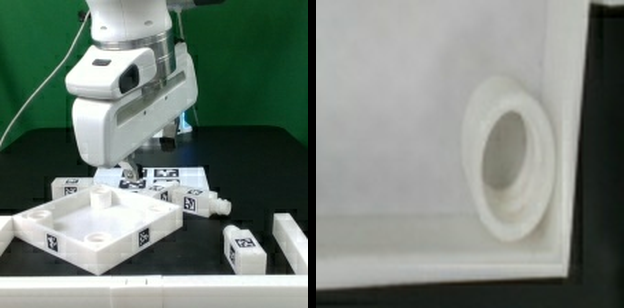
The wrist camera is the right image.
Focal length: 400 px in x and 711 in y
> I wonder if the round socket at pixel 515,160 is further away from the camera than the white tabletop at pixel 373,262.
Yes
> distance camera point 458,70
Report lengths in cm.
16.9 cm
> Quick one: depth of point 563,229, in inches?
6.2 in
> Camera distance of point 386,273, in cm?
14.5 cm
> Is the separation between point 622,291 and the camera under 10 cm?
No
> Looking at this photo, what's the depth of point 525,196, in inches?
6.4 in
